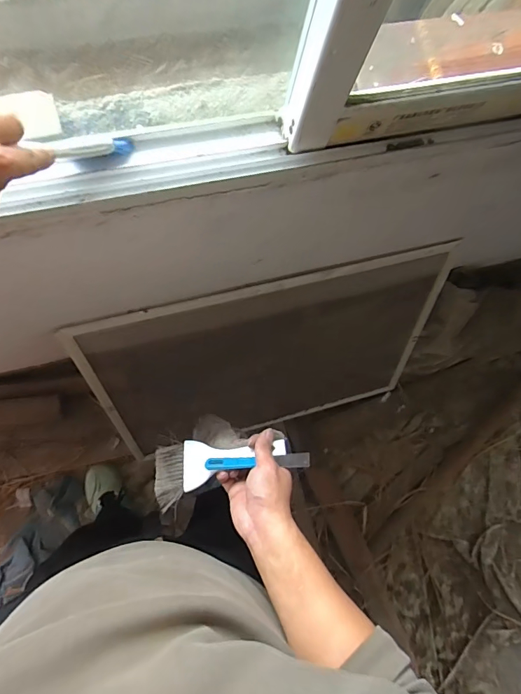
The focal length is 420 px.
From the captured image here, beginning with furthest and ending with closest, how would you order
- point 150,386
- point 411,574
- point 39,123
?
point 411,574, point 150,386, point 39,123

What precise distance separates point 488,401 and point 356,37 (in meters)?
1.341

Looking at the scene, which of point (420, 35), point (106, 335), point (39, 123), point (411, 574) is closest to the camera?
point (39, 123)

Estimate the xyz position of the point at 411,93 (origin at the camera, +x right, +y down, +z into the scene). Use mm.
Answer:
(147, -247, 406)

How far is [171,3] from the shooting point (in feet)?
4.761

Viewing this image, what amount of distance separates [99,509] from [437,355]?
1.141 meters

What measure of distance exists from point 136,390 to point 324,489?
660 millimetres

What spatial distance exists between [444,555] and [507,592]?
224mm

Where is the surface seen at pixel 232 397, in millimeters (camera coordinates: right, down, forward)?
(-86, 158, 1305)

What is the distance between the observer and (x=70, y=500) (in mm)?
1270

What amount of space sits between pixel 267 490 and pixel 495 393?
117.0cm

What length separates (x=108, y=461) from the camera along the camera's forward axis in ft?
4.256

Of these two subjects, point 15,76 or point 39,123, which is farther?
point 15,76

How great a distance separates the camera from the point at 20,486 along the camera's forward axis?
127.0cm

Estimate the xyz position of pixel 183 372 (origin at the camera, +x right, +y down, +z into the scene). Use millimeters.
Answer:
(-227, 76, 1237)

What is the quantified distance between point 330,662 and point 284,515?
0.472ft

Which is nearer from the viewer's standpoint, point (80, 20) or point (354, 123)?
point (354, 123)

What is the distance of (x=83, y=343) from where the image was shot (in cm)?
106.4

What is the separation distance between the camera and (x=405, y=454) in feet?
4.563

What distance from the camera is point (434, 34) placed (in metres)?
0.501

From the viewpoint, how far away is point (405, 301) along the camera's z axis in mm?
1179

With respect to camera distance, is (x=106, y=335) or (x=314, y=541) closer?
(x=106, y=335)

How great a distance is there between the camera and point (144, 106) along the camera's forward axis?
45.1 centimetres
